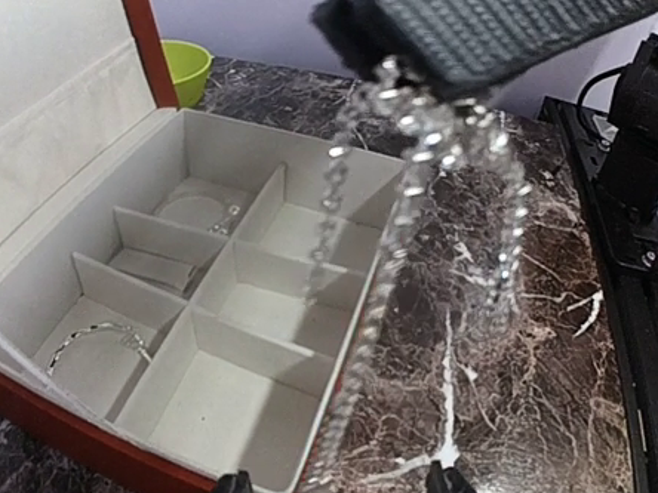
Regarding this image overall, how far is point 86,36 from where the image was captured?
26.9 centimetres

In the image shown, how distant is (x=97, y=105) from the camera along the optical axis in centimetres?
28.8

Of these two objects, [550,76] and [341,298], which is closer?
[341,298]

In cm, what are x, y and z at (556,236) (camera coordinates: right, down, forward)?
(18.1, -0.7, 37.8)

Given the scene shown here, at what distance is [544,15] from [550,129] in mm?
529

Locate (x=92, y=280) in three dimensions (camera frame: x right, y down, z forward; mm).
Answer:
(-134, 20, 267)

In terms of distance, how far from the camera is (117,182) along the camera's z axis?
29.2 centimetres

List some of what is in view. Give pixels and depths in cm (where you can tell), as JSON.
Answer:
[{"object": "red-brown box", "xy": [61, 436], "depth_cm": 18.9}, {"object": "green cup", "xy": [185, 67]}, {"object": "dark marble table", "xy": [519, 357], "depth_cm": 28.7}]

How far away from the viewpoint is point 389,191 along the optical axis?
0.331m

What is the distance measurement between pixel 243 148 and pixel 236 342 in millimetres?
152

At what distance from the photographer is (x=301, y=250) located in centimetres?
33.5

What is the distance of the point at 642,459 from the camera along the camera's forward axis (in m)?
0.237

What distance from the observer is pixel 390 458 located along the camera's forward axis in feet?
0.772

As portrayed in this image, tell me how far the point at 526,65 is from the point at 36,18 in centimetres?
27.5

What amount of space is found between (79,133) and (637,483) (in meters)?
0.381

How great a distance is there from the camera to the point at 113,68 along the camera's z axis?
0.968 feet

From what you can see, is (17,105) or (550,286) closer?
(17,105)

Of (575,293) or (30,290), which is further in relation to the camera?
(575,293)
